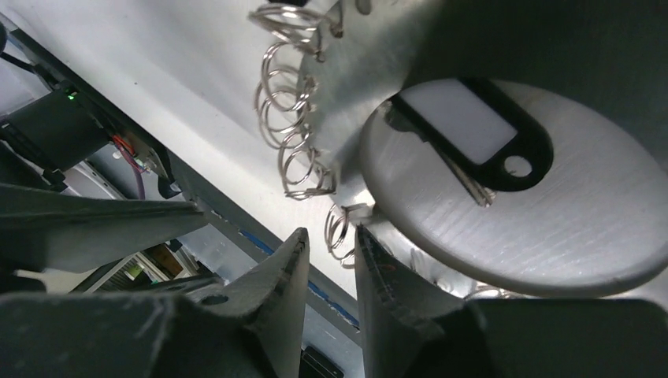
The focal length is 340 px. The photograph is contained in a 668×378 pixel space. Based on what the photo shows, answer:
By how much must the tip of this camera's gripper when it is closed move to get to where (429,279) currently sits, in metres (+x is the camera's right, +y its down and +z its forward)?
(0.046, 0.024, 0.006)

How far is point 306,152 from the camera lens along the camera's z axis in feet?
0.467

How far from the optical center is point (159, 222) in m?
0.148

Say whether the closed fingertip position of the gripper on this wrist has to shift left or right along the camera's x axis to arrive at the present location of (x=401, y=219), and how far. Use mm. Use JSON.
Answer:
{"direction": "right", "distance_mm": 29}

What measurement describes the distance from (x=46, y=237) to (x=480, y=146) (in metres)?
0.153

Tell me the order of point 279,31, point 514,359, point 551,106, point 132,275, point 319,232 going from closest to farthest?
point 514,359 → point 551,106 → point 279,31 → point 319,232 → point 132,275

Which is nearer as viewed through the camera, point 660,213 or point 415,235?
point 660,213

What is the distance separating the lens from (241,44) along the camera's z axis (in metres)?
0.127

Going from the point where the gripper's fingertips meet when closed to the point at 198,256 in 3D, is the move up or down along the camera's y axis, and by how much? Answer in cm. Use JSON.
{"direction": "down", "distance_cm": 12.8}

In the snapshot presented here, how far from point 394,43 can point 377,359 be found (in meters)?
0.073

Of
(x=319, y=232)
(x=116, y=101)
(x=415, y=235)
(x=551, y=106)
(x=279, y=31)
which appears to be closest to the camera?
(x=551, y=106)

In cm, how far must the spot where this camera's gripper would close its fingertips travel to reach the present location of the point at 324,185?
1.9

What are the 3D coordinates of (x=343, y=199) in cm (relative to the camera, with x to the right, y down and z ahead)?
(0.5, 0.5, 15.1)

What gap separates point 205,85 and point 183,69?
16mm

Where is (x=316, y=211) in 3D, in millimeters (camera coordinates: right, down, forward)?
(-9, 13, 186)

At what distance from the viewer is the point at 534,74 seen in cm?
7.0

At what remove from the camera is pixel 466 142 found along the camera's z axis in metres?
0.091

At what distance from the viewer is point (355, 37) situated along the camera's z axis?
0.294 ft

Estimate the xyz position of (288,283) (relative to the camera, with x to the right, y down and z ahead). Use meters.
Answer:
(-0.011, 0.024, 0.084)

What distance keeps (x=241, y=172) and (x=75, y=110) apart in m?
0.222

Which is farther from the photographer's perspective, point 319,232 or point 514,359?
point 319,232

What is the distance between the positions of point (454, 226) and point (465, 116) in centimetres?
4.9

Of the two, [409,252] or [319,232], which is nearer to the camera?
[409,252]

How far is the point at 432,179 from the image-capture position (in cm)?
11.3

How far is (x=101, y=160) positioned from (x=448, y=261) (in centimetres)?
62.9

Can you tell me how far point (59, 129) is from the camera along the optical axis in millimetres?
313

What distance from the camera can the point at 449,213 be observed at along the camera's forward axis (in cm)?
11.9
